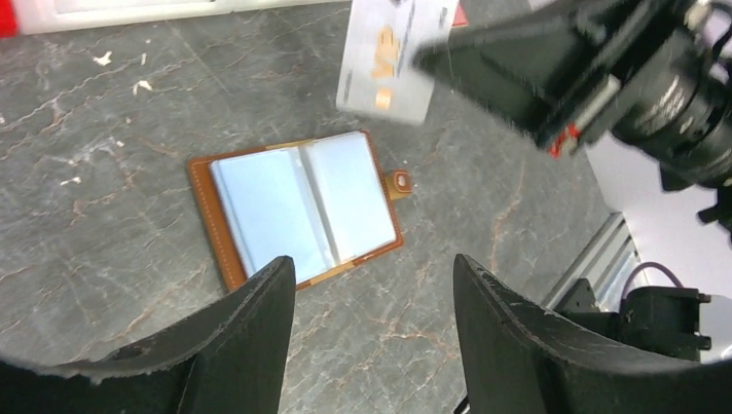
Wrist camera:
how much behind the point at <209, 316> is the grey stone-patterned worktop located at <60, 199>
[A] 143 millimeters [B] 309 millimeters [C] 31 millimeters [D] 67 millimeters
[A] 143 millimeters
If I'm looking through this camera, how far away is the thin pale grey credit card located at <394, 49>?
[A] 240 millimeters [B] 355 millimeters
[A] 240 millimeters
Report the depth value at the point at <421, 46>.
[A] 119 millimeters [B] 239 millimeters
[B] 239 millimeters
distance from camera to the point at <141, 204>?
[A] 699 millimeters [B] 263 millimeters [C] 429 millimeters [D] 161 millimeters
[B] 263 millimeters
Give the depth of the point at <623, 200> relative to the camera.
[A] 712 millimeters [B] 297 millimeters [C] 460 millimeters [D] 1101 millimeters
[A] 712 millimeters
In this picture, how far from the camera is the point at <21, 344>?
[A] 216 millimeters [B] 124 millimeters [C] 379 millimeters
[A] 216 millimeters
In the actual world, the grey stone-patterned worktop located at <60, 199> is how far from the thin pale grey credit card located at <394, 49>?
[A] 195 millimeters [B] 46 millimeters [C] 120 millimeters [D] 74 millimeters
[A] 195 millimeters
